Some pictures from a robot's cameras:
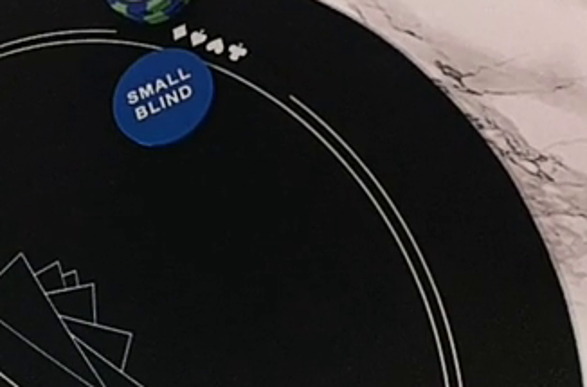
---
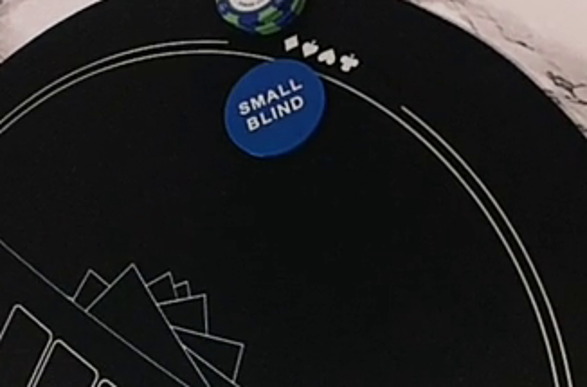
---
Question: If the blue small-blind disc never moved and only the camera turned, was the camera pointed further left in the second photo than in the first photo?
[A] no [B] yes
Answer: B

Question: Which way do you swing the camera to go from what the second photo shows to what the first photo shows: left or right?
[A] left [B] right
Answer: B

